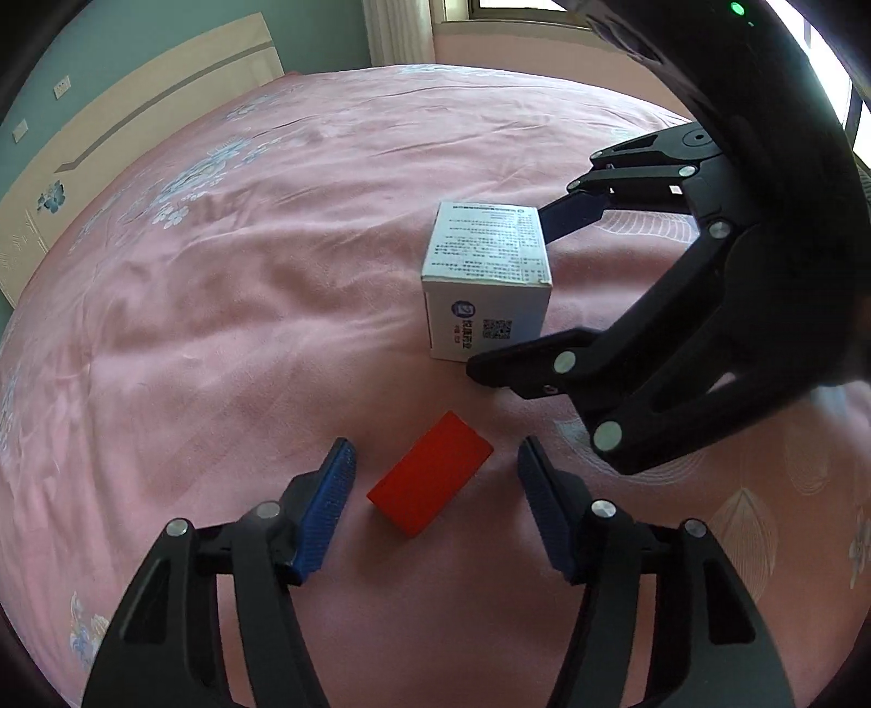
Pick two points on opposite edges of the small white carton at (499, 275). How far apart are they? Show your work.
Physical span: about 4.2 cm
Opposite edges: (422, 285), (549, 270)
Apparent span = sqrt((549 - 422)^2 + (285 - 270)^2) = 128 px
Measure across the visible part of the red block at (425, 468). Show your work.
Physical span: about 1.9 cm
Opposite edges: (408, 452), (454, 495)
Apparent span = sqrt((454 - 408)^2 + (495 - 452)^2) = 63 px
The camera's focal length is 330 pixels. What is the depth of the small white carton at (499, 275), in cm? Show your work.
Distance from the camera = focal length * physical span / apparent span = 330 * 4.2 / 128 = 10.8 cm
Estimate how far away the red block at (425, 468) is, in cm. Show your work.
Distance from the camera = focal length * physical span / apparent span = 330 * 1.9 / 63 = 10.0 cm
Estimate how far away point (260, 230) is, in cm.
19.6
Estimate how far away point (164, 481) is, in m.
0.11
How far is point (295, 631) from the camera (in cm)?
4.2
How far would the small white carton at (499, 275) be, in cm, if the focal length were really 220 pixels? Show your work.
Distance from the camera = focal length * physical span / apparent span = 220 * 4.2 / 128 = 7.2 cm
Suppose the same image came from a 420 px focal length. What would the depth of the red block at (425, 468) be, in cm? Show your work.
Distance from the camera = focal length * physical span / apparent span = 420 * 1.9 / 63 = 12.7 cm
